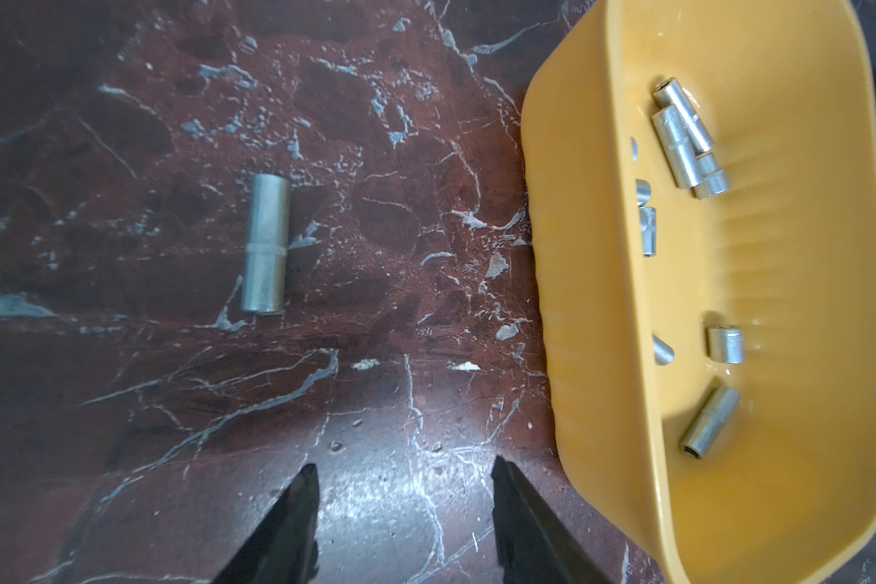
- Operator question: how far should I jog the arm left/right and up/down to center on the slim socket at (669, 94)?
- right: 15.2 cm / up: 9.8 cm
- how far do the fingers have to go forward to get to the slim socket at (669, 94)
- 15.4 cm
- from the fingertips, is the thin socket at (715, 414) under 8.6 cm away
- no
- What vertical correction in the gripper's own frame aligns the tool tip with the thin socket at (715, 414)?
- down: 6.4 cm
